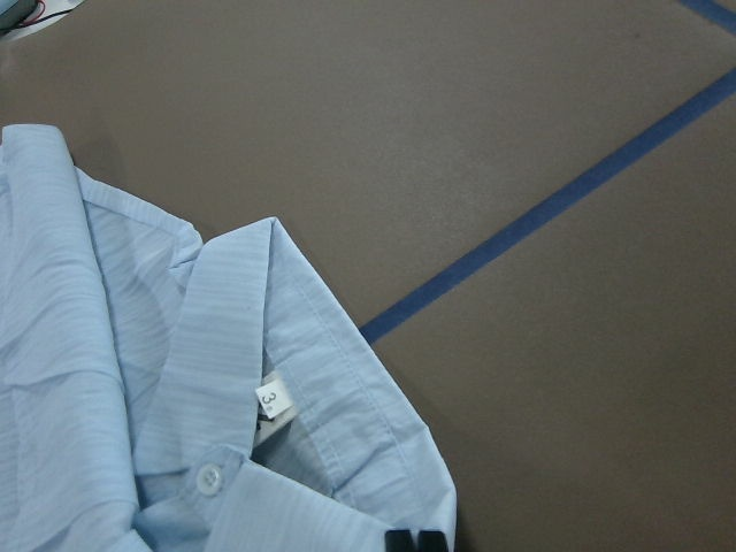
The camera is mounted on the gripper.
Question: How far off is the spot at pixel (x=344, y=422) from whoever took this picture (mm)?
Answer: Roughly 212 mm.

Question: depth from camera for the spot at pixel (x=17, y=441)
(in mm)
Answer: The spot at pixel (x=17, y=441) sits about 246 mm away.

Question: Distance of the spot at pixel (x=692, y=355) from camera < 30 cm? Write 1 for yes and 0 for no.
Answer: 1

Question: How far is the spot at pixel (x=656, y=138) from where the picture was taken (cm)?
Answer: I'd estimate 24.4 cm.

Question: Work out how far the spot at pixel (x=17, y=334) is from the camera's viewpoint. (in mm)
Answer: Its depth is about 264 mm.

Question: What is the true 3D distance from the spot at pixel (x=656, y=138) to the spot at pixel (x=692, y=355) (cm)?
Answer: ~10.3 cm

